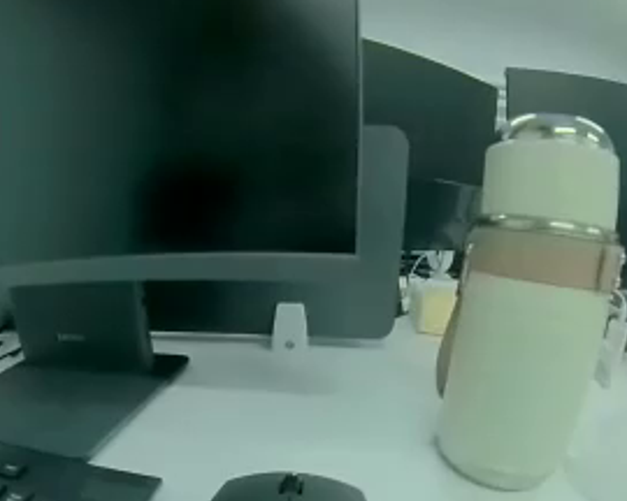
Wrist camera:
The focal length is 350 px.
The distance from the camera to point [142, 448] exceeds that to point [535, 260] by 3.2 centimeters.
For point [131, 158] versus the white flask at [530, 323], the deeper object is point [131, 158].
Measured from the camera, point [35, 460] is 14.8 centimeters away.
